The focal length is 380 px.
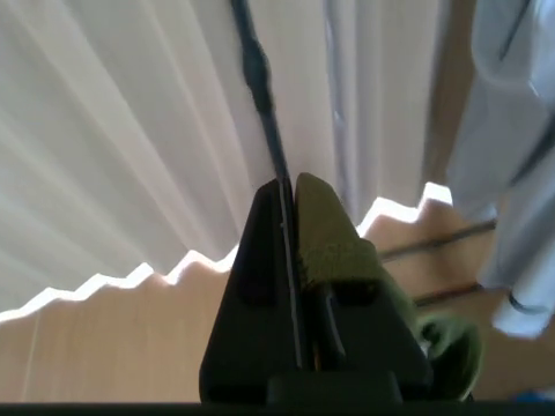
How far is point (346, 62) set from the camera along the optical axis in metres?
0.748

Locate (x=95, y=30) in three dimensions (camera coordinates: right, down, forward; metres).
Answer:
(-0.296, -0.288, 0.600)

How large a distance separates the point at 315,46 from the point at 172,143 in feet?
1.210

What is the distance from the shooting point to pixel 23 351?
48.90 inches

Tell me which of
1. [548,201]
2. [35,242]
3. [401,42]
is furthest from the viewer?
[35,242]

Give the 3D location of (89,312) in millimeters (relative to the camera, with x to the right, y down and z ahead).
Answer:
(-649, 361, 1276)

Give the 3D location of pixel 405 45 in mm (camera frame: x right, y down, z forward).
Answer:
(264, -337, 791)

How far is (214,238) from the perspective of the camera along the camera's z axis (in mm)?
1174

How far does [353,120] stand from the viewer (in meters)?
0.875

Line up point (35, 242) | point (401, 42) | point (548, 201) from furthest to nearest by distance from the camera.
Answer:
point (35, 242) → point (401, 42) → point (548, 201)

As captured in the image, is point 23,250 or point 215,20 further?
point 23,250

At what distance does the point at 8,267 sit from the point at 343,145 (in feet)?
3.333

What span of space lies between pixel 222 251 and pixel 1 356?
2.763 feet

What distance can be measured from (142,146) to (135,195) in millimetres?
215

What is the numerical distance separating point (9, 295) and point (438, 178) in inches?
55.76

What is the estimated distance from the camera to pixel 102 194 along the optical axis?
3.051 feet

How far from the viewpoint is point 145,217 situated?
3.507 ft

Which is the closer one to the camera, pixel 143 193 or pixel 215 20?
pixel 215 20

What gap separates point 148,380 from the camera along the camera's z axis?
111.9 cm

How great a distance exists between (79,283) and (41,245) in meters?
0.266

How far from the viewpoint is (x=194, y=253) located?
4.234 ft

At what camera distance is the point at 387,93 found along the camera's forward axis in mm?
900
